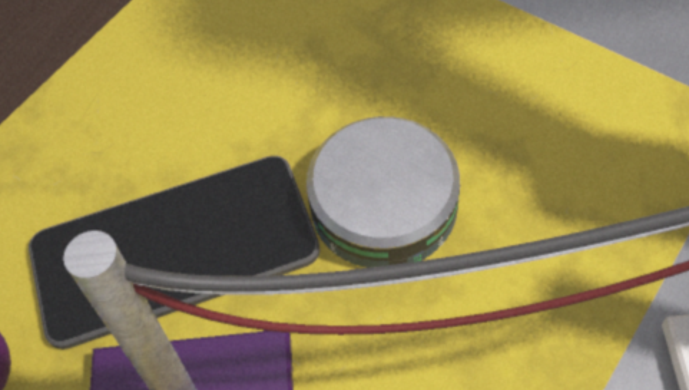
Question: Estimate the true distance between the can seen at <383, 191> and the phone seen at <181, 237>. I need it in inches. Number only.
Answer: 4.7

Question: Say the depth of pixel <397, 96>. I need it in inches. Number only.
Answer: 23.0

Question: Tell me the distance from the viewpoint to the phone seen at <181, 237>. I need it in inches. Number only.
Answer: 21.0

